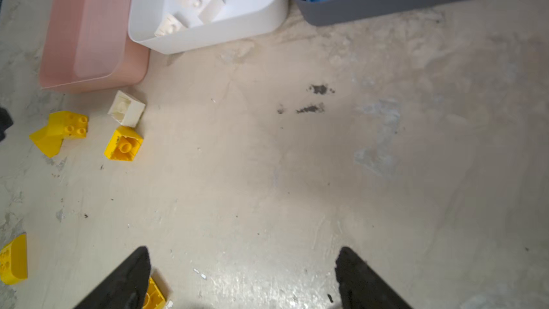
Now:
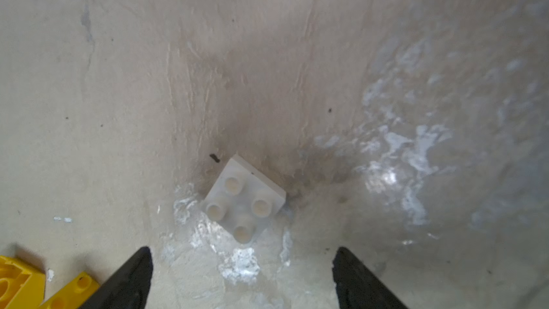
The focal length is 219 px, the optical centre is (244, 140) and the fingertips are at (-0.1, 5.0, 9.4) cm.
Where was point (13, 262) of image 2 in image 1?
[154, 284]
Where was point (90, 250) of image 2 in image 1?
[209, 305]
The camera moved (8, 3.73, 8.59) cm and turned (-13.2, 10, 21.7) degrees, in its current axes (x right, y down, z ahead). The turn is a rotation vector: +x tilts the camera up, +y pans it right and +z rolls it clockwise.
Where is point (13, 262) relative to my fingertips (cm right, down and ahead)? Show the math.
Match in image 1: (154, 284)
Lens distortion: small
Without the rotation = (154, 284) rotated by (13.2, -10, -21.7) degrees = (171, 255)
Shift in x = 171 - 13 = 158 px
Pixels from centre = 171 - 244 = -73 px
Depth = (focal length * move right - pixels from centre * move ahead) / shift = (219 * 8 - (-73) * 8.59) / 158 = (1752 - (-627.07)) / 158 = 2379.07 / 158 = 15.1 cm
Right of the camera ≈ -16.0 cm
Down from the camera ≈ 7.9 cm
Offset = (right, down, depth) - fingertips = (-16.0, 7.9, 15.1) - (-0.1, 5.0, 9.4) = (-15.9, 2.9, 5.7) cm
Between the fingers? no
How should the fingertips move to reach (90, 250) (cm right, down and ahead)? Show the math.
Match in image 1: (209, 305)
Lens distortion: small
Without the rotation = (209, 305) rotated by (13.2, -10, -21.7) degrees = (225, 247)
Shift in x = 225 - 90 = 135 px
Pixels from centre = 225 - 244 = -19 px
Depth = (focal length * move right - pixels from centre * move ahead) / shift = (219 * 8 - (-19) * 8.59) / 135 = (1752 - (-163.21)) / 135 = 1915.21 / 135 = 14.2 cm
Right of the camera ≈ -10.0 cm
Down from the camera ≈ 6.6 cm
Offset = (right, down, depth) - fingertips = (-10.0, 6.6, 14.2) - (-0.1, 5.0, 9.4) = (-9.9, 1.6, 4.8) cm
Between the fingers? no
